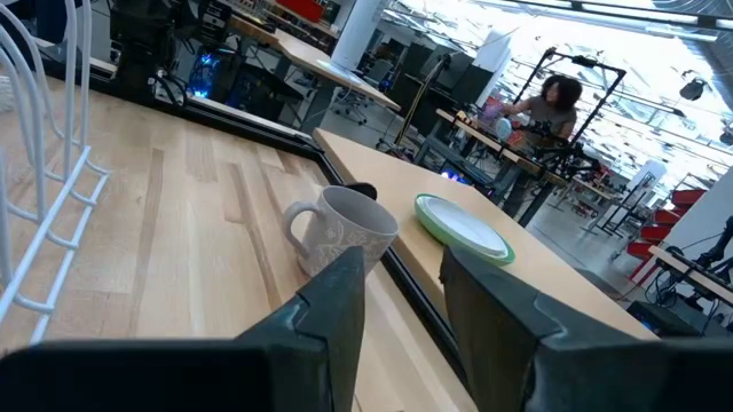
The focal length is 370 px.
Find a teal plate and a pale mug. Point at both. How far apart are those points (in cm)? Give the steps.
Teal plate: at (451, 224), depth ~ 79.1 cm
Pale mug: at (349, 228), depth ~ 40.0 cm
Offset across the image ~ 20.1 cm
Depth offset = 79.1 - 40.0 = 39.1 cm
Straight-line distance = sqrt(offset across the image**2 + depth offset**2) = sqrt(20.1**2 + 39.1**2) = 44.0 cm
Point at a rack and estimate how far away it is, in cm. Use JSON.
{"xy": [64, 179], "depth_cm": 37.4}
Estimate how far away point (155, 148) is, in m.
0.54
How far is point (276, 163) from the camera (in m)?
0.71
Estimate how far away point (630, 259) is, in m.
4.79
